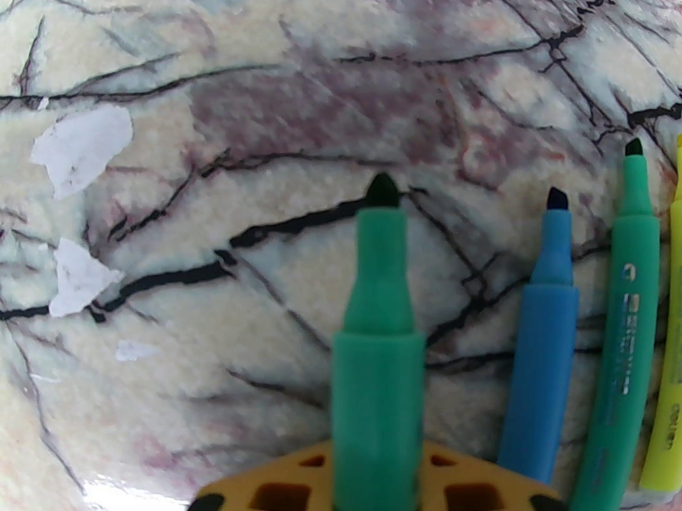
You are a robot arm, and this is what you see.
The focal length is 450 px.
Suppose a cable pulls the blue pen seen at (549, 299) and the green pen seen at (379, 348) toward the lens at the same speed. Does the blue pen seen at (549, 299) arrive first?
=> no
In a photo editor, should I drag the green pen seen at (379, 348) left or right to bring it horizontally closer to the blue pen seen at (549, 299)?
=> right
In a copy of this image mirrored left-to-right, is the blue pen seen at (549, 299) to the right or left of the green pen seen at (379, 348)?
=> left
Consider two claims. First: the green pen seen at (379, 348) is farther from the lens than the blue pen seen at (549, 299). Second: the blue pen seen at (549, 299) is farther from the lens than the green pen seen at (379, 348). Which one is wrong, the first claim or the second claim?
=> the first claim
